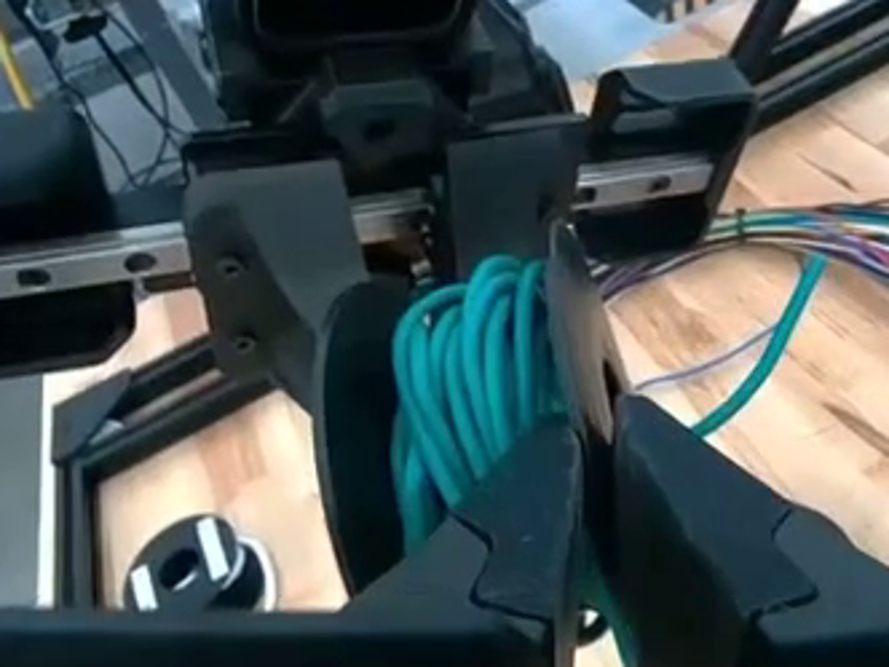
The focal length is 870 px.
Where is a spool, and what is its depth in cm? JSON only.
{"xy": [202, 569], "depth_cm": 46.1}
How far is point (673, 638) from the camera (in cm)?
7.8
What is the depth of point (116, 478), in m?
0.573
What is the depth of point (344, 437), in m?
0.123
